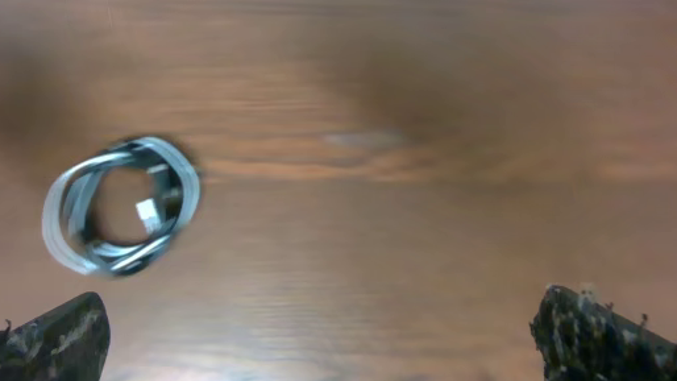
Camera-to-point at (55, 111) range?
The depth of the point at (55, 111) is 43.1 cm.
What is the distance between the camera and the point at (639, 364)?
The distance between the camera and the point at (639, 364) comes out to 7.1 cm.
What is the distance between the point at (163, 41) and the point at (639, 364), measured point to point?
The estimated distance from the point at (639, 364) to the point at (163, 41) is 49.2 cm.
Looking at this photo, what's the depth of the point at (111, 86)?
In this image, the depth of the point at (111, 86) is roughly 44.1 cm.
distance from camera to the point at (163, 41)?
Seen from the camera, the point at (163, 41) lies at a depth of 45.5 cm.
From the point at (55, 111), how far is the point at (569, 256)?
The Euclidean distance from the point at (55, 111) to the point at (569, 256) measures 54.2 cm.
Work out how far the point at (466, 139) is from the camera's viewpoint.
The distance from the camera to the point at (466, 139) is 44.7 cm.
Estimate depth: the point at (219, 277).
The estimated depth of the point at (219, 277) from the camera is 40.4 cm.
